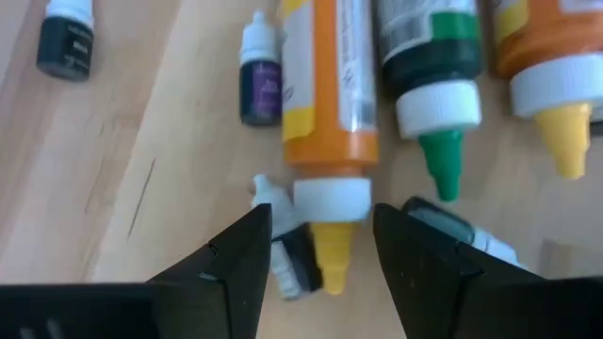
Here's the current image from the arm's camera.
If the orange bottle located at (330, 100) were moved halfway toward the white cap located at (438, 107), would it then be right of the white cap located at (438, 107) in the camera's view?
no

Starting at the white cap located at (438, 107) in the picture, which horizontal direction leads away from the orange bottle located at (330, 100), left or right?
right

